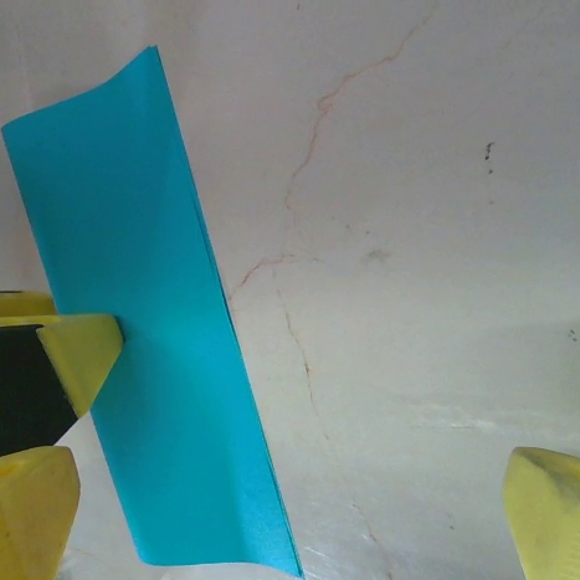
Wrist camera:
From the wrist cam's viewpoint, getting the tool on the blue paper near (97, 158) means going up.
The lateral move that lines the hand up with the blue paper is 7.7 centimeters to the left.
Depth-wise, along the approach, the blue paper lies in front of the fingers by 12.7 centimeters.
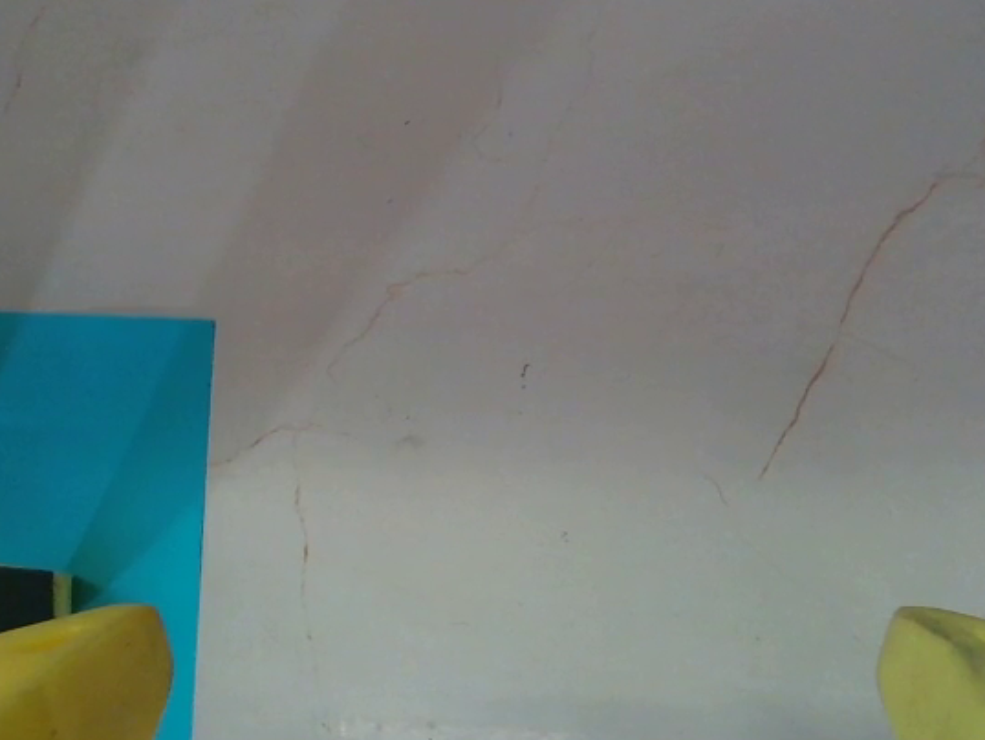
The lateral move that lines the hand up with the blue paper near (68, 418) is 14.6 centimeters to the left.
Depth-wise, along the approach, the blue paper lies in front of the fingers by 13.1 centimeters.
